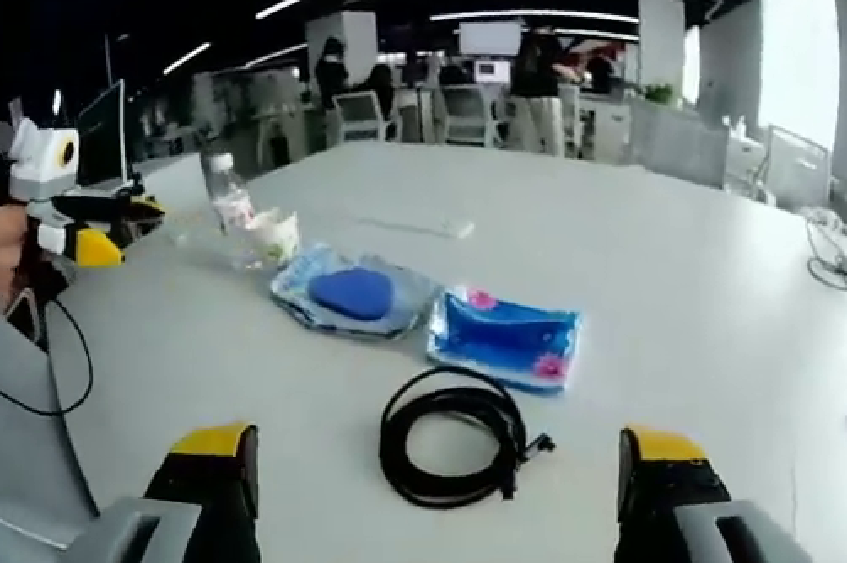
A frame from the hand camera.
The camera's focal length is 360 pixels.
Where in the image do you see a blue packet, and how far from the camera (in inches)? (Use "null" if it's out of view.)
<507, 341>, 13in

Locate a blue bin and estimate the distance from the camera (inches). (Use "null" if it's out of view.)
null

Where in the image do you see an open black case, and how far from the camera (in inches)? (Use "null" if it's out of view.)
null

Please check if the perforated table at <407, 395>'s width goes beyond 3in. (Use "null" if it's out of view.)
null

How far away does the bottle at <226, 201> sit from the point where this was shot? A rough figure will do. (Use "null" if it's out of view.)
About 17in

